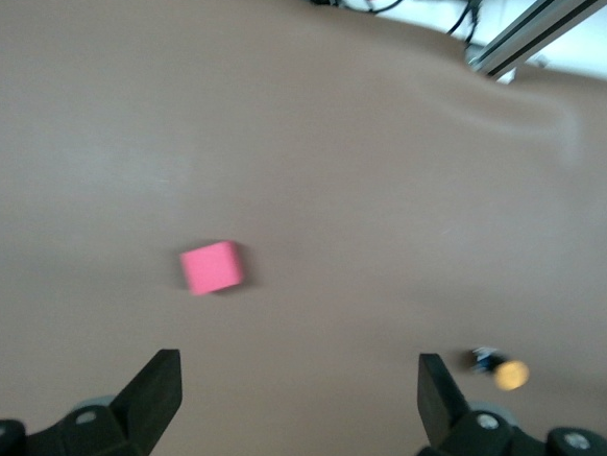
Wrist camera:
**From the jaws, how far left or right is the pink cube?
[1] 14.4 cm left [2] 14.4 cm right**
[1] 14.4 cm left

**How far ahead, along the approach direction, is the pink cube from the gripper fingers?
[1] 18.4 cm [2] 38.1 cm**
[2] 38.1 cm

